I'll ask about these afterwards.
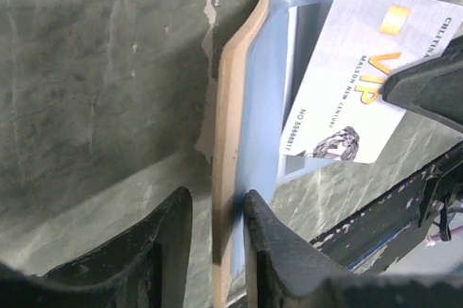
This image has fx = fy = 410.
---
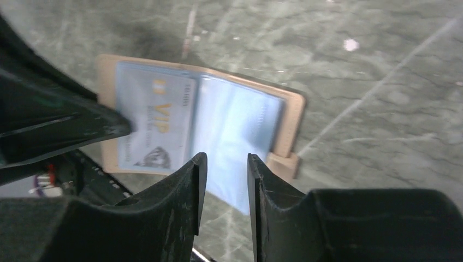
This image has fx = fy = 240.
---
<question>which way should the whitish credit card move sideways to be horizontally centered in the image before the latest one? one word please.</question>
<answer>left</answer>
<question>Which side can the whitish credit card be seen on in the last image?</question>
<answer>left</answer>
